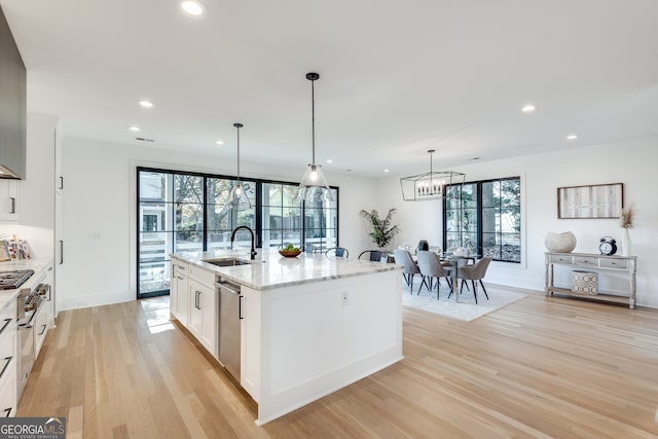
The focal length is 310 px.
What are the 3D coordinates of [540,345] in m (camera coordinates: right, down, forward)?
(2.28, 1.36, 3.32)

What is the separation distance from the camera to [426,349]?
127 inches

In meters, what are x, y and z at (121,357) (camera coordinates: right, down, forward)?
(-2.03, 1.35, 3.01)

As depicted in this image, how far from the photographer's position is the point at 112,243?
500 cm

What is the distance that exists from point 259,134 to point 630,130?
531cm

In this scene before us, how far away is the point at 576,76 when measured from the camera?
2715 mm

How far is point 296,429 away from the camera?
2006 mm

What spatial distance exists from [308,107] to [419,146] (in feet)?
8.29

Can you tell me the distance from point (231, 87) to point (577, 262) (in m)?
5.88

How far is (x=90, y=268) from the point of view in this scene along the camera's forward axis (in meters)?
4.81

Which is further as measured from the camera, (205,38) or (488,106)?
(488,106)

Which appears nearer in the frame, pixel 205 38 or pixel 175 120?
pixel 205 38

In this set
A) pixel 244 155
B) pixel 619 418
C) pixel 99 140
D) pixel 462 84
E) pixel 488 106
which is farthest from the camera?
pixel 244 155

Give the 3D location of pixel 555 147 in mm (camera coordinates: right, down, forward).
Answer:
(3973, -1261, 5395)

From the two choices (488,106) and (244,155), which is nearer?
(488,106)

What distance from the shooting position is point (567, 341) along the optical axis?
3428 millimetres

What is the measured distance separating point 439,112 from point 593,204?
150 inches

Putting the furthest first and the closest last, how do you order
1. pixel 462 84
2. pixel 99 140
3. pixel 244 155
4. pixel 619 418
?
1. pixel 244 155
2. pixel 99 140
3. pixel 462 84
4. pixel 619 418

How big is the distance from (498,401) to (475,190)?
17.6 ft

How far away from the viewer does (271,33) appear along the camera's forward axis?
212cm

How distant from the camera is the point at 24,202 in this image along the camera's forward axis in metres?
3.55

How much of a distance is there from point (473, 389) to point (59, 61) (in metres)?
4.24

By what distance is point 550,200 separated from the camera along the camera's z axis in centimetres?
579
